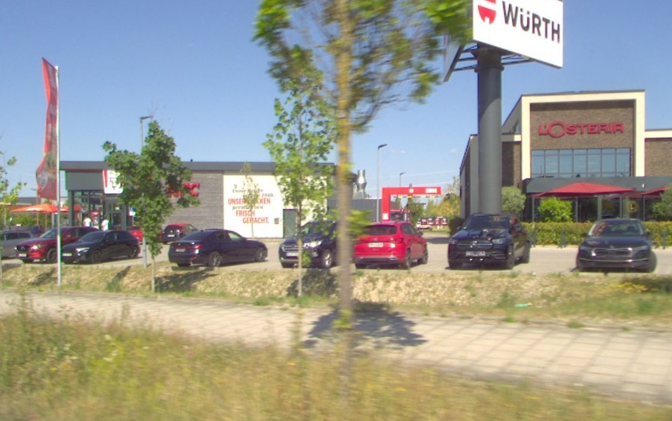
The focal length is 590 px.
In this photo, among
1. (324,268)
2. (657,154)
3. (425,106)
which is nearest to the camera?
(425,106)

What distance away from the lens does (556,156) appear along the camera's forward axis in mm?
41167

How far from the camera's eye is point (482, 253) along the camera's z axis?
17.8m

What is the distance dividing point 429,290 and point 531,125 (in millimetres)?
28286

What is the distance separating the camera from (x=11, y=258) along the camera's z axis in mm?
31229

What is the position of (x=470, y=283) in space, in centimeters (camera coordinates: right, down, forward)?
(372, 194, 1623)

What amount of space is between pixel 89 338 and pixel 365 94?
477 centimetres

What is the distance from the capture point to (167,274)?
21869 mm

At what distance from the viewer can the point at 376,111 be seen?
4.40m

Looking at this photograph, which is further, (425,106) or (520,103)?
(520,103)

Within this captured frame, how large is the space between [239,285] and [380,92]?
1605 cm

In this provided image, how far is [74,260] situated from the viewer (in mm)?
26736

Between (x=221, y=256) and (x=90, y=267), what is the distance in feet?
20.1

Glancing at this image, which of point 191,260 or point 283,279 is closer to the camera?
point 283,279

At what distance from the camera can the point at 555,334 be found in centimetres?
734

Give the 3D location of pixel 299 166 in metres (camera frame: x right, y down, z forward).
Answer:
(-0.84, -0.98, 13.78)

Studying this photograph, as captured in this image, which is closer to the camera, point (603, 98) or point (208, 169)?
point (603, 98)

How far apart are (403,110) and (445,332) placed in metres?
3.86

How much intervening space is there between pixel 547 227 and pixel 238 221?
2646cm

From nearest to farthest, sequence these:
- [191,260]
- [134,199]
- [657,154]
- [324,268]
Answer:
[134,199] → [324,268] → [191,260] → [657,154]

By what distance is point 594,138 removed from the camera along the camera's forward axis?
133ft

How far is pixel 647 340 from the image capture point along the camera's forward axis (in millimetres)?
6850

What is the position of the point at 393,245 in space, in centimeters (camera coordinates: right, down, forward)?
(182, 108, 1890)
